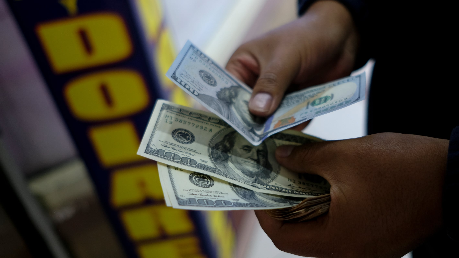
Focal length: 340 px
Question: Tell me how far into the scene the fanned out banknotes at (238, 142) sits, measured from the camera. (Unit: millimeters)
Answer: 242 millimetres

